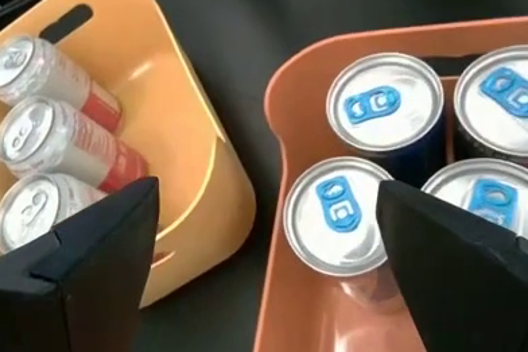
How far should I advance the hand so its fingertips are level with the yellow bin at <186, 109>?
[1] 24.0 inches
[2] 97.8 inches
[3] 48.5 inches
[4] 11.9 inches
4
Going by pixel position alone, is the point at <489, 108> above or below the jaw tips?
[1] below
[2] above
2
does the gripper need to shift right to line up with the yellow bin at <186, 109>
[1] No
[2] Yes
1
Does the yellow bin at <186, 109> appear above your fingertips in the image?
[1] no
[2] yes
2
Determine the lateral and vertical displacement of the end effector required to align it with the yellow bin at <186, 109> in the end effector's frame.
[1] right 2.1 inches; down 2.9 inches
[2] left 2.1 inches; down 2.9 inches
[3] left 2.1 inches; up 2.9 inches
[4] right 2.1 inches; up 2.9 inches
2
